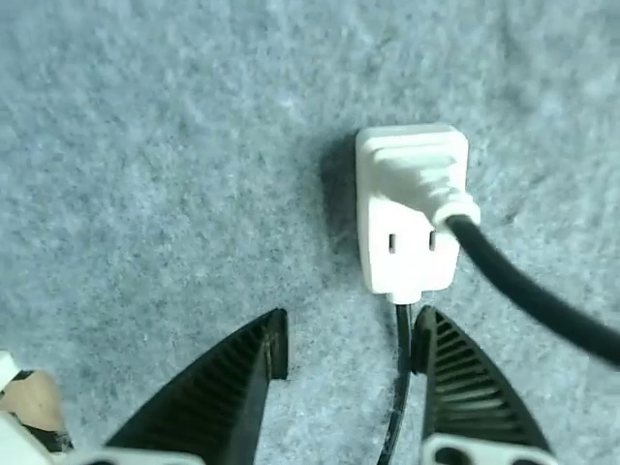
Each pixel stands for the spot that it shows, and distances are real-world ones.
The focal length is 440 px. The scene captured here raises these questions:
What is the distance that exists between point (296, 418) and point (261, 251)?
8.0 centimetres

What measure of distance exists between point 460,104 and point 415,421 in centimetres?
13.3

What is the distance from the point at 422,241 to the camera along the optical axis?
13.0cm

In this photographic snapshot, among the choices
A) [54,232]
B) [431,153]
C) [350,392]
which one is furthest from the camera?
[350,392]

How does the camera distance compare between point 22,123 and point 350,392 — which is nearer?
point 22,123

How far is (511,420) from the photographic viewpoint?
3.25 inches

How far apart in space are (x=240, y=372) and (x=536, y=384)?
14.1 cm

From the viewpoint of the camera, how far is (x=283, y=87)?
0.130m

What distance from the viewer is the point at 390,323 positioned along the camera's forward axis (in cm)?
16.6

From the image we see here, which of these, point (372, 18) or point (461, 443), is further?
point (372, 18)

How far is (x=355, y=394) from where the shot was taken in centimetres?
18.1

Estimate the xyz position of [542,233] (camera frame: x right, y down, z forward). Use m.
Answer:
(0.078, 0.000, 0.154)

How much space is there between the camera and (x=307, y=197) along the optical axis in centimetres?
14.4

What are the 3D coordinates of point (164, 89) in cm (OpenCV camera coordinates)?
(-4.6, -4.2, 12.9)

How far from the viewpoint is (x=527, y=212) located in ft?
0.492

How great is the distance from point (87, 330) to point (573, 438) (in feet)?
0.699

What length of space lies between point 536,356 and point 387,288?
83 mm

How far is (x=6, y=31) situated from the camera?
0.121 metres

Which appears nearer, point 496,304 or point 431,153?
point 431,153

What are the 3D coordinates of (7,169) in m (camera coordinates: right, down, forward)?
(-0.098, -0.020, 0.137)

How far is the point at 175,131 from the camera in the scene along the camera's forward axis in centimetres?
13.4

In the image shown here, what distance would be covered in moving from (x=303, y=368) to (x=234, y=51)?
4.63 inches

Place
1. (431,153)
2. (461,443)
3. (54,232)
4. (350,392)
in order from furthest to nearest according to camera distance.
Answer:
(350,392) → (54,232) → (431,153) → (461,443)
